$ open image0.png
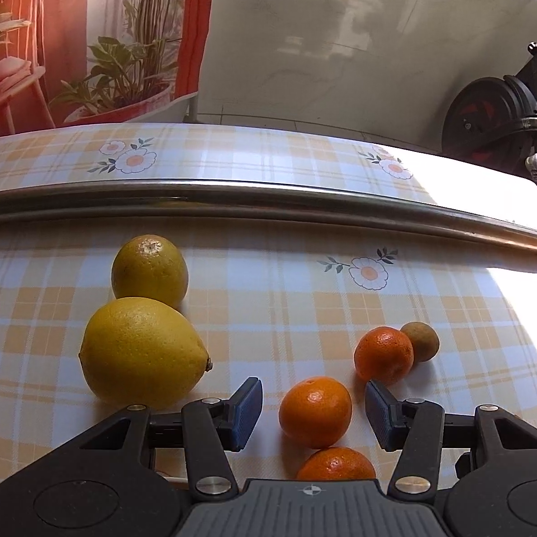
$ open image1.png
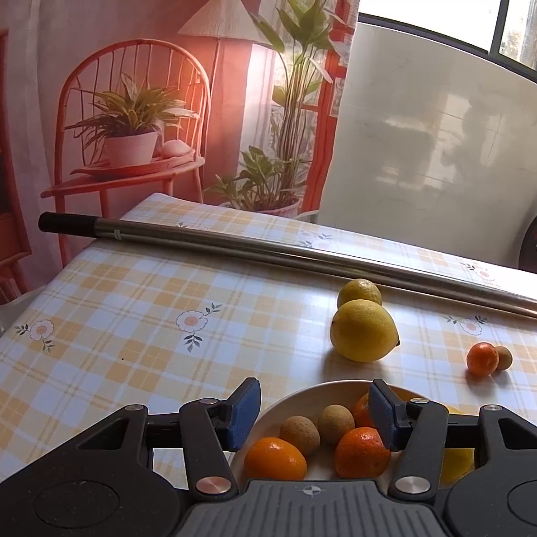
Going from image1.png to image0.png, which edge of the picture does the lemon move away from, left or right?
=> Right.
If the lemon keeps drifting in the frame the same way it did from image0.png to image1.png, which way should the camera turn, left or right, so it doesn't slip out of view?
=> Right.
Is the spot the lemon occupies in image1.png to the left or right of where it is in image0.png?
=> Right.
